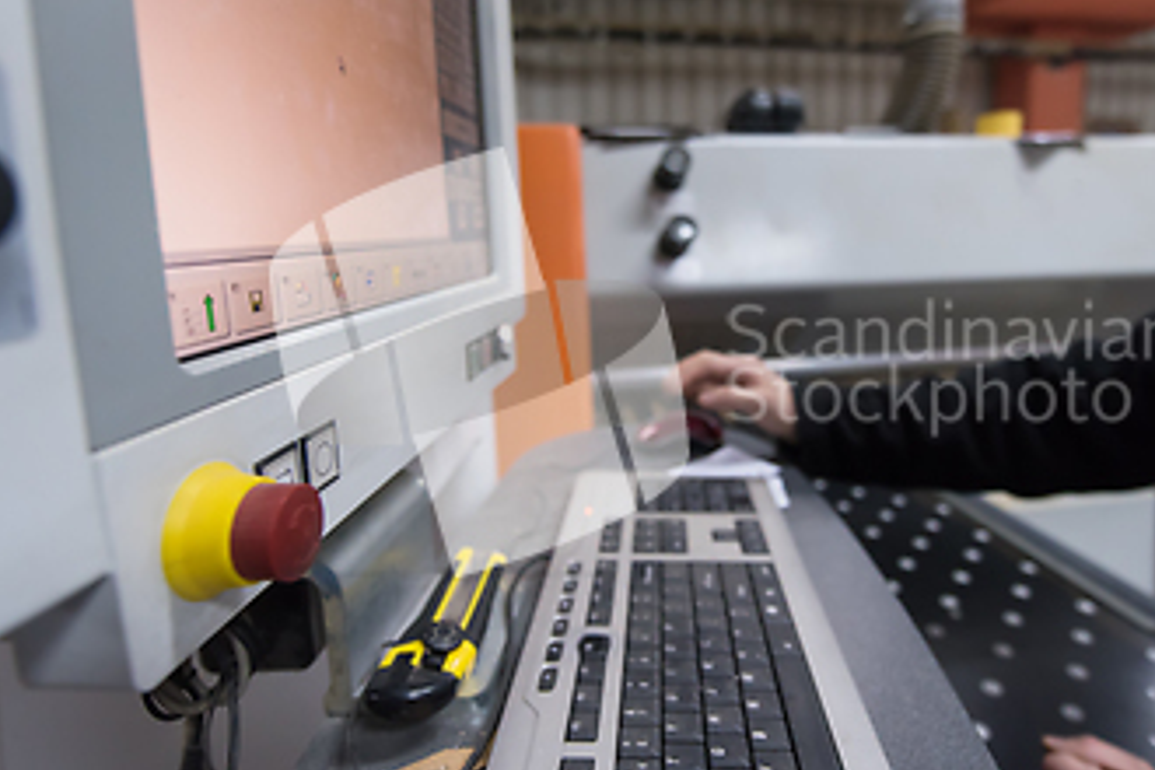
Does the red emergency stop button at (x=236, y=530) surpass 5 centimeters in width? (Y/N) N.
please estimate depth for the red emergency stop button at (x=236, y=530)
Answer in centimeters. 23.5
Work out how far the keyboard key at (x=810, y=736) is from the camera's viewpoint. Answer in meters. 0.327
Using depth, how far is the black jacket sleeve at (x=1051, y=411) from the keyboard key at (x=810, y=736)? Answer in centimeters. 42.7
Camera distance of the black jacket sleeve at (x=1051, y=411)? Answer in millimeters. 649
